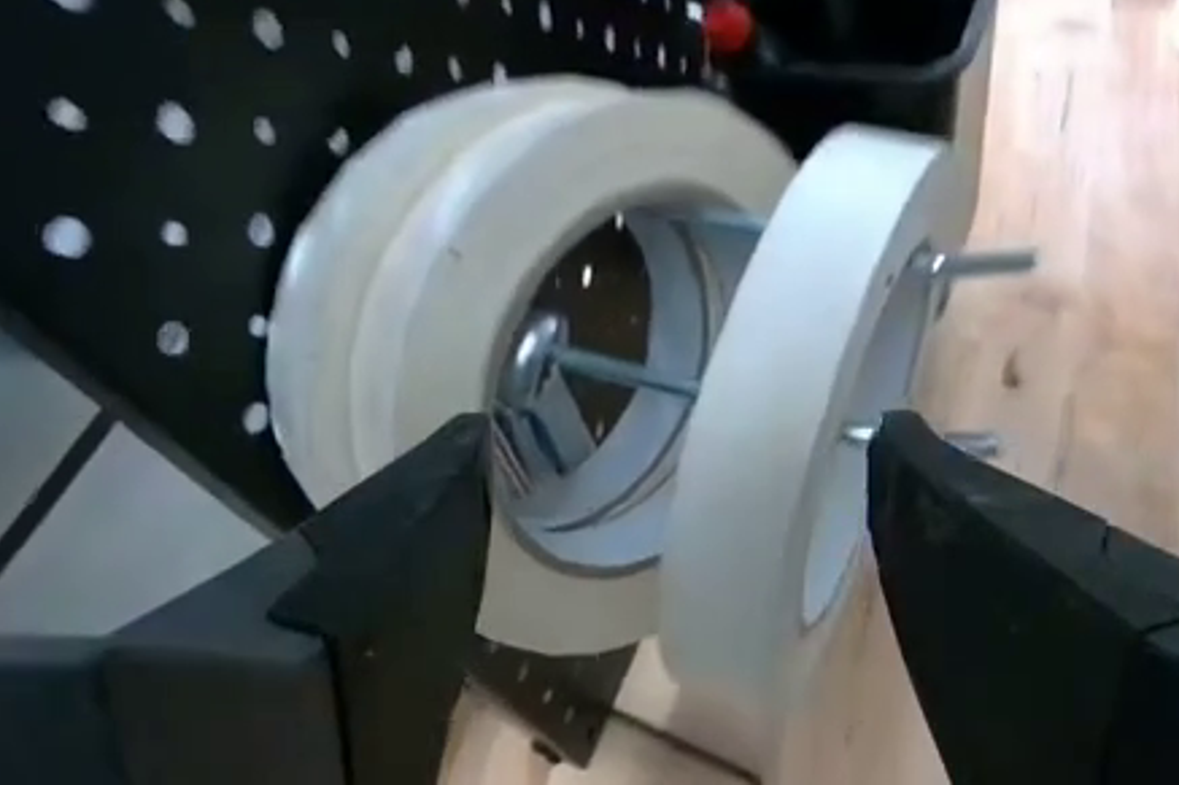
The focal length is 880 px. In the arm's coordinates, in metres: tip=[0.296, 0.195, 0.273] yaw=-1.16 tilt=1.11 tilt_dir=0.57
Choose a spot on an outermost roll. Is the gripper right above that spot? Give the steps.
Outermost roll: at (818, 422)
Where the gripper would land: (739, 572)
Error right in the image ≈ 0.016 m
Error up in the image ≈ 0.016 m
Image right, in the arm's axes = (cos(yaw), sin(yaw)) = (cos(-1.16), sin(-1.16)) = (0.399, -0.917)
Image up, in the arm's axes = (-sin(yaw), cos(yaw)) = (0.917, 0.399)
Move = error right · image right + error up · image up = 0.016 · (0.399, -0.917) + 0.016 · (0.917, 0.399) = (0.021, -0.008) m
Target = tip + move = (0.296, 0.195) + (0.021, -0.008) = (0.317, 0.187) m
Distance to move = √(0.021² + (-0.008)²) = 0.022 m
Lined up (within 0.02 m)? 0.022 ≥ 0.02, so no
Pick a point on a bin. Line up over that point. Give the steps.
Bin: at (883, 14)
Where the gripper would land: (739, 572)
Error right in the image ≈ 0.068 m
Error up in the image ≈ 0.252 m
Image right, in the arm's axes = (cos(yaw), sin(yaw)) = (cos(-1.16), sin(-1.16)) = (0.399, -0.917)
Image up, in the arm's axes = (-sin(yaw), cos(yaw)) = (0.917, 0.399)
Move = error right · image right + error up · image up = 0.068 · (0.399, -0.917) + 0.252 · (0.917, 0.399) = (0.258, 0.038) m
Target = tip + move = (0.296, 0.195) + (0.258, 0.038) = (0.554, 0.233) m
Distance to move = √(0.258² + 0.038²) = 0.261 m
Lined up to begin with (within 0.02 m)? 0.261 ≥ 0.02, so no
